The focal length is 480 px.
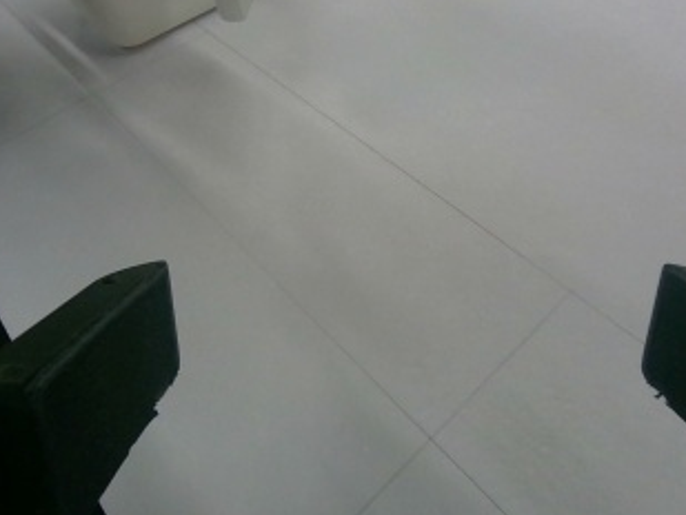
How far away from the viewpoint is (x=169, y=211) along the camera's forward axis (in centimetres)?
26.7

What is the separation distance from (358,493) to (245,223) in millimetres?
143

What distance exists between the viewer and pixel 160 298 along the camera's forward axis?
0.085 meters

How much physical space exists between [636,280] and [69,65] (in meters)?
0.383

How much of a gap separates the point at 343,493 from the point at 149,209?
17.9cm

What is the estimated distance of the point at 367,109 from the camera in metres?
0.295

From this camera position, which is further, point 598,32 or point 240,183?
point 598,32

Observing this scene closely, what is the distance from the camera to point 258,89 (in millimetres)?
315

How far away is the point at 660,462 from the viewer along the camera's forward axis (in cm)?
17.5

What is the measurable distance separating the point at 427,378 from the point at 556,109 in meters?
0.182

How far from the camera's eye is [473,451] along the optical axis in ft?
0.606

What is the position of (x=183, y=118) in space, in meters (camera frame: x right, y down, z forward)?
(-0.100, -0.087, 0.307)

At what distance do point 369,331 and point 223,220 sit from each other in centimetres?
10.2

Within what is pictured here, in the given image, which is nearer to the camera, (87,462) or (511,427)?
(87,462)

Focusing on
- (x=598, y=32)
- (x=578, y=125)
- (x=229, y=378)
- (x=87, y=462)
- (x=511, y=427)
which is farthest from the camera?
(x=598, y=32)

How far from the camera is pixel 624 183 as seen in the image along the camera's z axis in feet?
0.804

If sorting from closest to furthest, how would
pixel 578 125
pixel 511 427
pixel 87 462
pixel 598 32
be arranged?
1. pixel 87 462
2. pixel 511 427
3. pixel 578 125
4. pixel 598 32

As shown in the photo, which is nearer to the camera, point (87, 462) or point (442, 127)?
point (87, 462)

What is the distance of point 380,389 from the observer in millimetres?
202

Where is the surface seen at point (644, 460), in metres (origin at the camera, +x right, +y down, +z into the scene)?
(0.114, 0.077, 0.176)

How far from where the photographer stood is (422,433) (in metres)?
0.191

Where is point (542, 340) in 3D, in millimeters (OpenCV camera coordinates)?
(86, 36, 205)

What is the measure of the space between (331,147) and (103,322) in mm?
225
